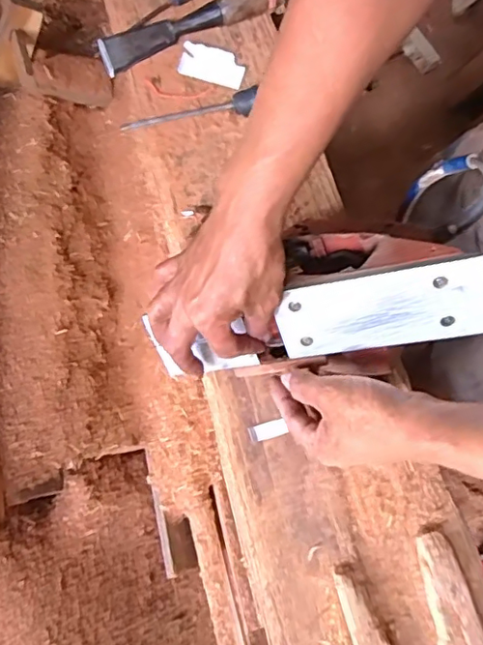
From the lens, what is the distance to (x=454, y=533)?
21.90 inches

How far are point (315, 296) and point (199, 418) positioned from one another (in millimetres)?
339

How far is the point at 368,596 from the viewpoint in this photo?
0.536 metres

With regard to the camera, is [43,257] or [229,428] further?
[43,257]

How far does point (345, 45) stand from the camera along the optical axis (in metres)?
0.358

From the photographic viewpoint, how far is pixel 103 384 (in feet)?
2.471

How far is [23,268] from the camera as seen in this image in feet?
2.404

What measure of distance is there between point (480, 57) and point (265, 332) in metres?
1.314

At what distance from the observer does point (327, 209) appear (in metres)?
0.635

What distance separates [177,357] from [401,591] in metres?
0.292

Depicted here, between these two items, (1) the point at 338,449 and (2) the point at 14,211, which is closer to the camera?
(1) the point at 338,449

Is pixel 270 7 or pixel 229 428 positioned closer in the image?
pixel 229 428

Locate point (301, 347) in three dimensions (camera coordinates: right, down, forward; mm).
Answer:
(53, 21, 515)

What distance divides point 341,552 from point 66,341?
1.327ft

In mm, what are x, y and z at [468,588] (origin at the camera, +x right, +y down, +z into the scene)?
(191, 224, 535)

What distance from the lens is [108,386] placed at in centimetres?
75.8

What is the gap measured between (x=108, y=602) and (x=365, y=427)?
55.0 centimetres

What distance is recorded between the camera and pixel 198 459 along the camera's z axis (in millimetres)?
769

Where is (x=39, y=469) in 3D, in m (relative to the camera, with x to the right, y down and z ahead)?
(-0.252, 0.180, 0.703)

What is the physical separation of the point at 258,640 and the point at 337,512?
340mm

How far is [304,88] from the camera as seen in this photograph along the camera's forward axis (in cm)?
37.1

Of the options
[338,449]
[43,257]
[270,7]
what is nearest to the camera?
[338,449]

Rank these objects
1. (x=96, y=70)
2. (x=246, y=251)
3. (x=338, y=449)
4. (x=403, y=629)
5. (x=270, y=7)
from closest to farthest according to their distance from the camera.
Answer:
1. (x=246, y=251)
2. (x=338, y=449)
3. (x=403, y=629)
4. (x=270, y=7)
5. (x=96, y=70)
